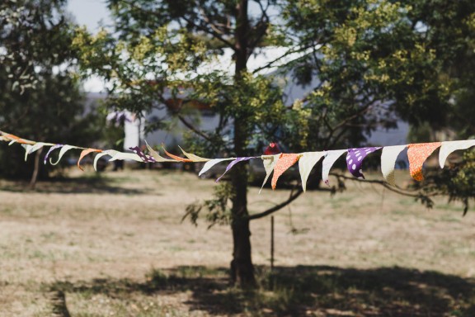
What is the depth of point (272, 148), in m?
5.045
